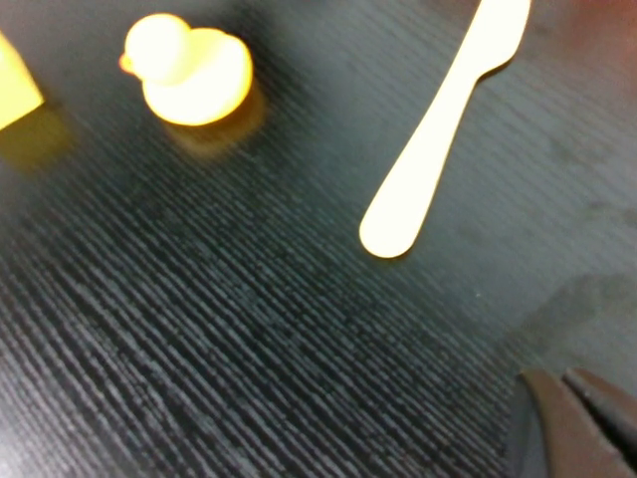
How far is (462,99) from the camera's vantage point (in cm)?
27.0

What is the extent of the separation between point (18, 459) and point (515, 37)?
0.276 meters

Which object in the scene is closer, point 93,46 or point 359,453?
point 359,453

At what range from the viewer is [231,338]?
245 mm

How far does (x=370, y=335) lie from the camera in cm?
24.0

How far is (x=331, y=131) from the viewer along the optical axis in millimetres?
271

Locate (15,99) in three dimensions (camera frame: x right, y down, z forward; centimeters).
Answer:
(-13.8, -7.0, 28.0)

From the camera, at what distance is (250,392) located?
23.7 centimetres

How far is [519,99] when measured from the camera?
0.267 m

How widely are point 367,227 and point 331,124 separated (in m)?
0.053

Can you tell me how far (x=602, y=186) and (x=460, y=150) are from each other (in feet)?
0.194

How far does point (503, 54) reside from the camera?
27.5 cm

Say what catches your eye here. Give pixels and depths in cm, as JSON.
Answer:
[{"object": "knife", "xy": [438, 149], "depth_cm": 26.2}]

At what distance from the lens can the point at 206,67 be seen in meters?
0.268

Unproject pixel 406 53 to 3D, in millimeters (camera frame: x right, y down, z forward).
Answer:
(41, -92, 280)

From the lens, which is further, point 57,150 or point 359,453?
point 57,150

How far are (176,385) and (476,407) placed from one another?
4.58 inches
